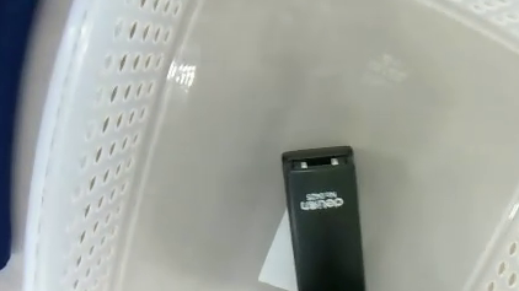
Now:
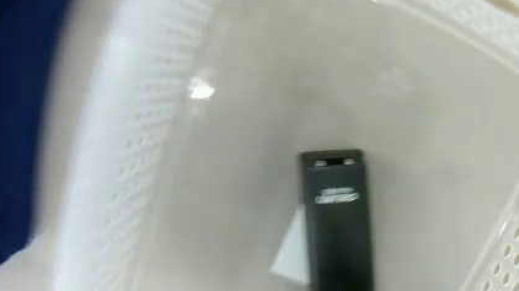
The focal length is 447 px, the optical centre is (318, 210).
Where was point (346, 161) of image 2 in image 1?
[333, 161]
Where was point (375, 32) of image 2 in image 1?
[362, 17]
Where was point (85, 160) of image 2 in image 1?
[45, 174]
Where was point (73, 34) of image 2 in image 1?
[39, 37]
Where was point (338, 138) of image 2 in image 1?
[330, 133]
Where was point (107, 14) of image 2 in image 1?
[73, 12]
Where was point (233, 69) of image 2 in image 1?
[208, 64]
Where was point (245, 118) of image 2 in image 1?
[224, 117]
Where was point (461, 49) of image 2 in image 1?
[457, 33]
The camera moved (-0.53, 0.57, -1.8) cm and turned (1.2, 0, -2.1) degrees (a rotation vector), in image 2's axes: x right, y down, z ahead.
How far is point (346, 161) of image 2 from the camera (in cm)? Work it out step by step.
Match in image 1: (333, 161)
Lens distortion: small
Corrected for the turn = (333, 161) rotated by (-1.2, 0, 2.1) degrees = (335, 171)
Shift in x = 335 - 346 = -11 px
Pixels from centre = 335 - 318 = 17 px
Depth = (focal length * move right - pixels from centre * move ahead) / shift = (447 * (-0.53) - 17 * (-1.8)) / (-11) = (-236.91 - (-30.6)) / (-11) = -206.31 / (-11) = 18.8 cm
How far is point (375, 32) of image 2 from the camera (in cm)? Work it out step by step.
Match in image 1: (362, 17)
Lens distortion: too large to triangulate
Depth ~ 20.6 cm
